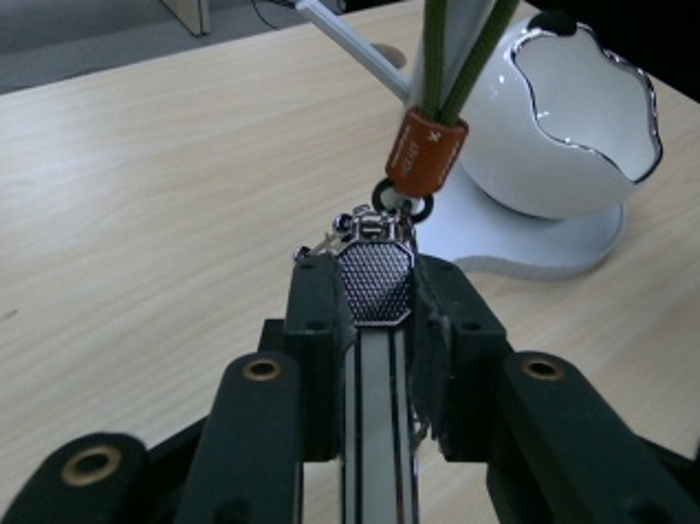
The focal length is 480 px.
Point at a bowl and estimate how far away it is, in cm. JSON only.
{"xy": [529, 137], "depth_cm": 26.4}
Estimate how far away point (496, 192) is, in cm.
30.7
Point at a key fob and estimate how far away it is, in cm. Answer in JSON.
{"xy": [375, 285], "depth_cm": 10.8}
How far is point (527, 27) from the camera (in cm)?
27.5
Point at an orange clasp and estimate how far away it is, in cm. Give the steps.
Position in the image: (425, 153)
Endpoints: (395, 143), (451, 164)
Span in pixels = sqrt((451 - 395)^2 + (164 - 143)^2) = 60 px
True span ≈ 2.3 cm
Distance = focal length * true span / span in pixels = 480 * 2.3 / 60 = 18.4 cm
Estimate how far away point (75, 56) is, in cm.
150.5
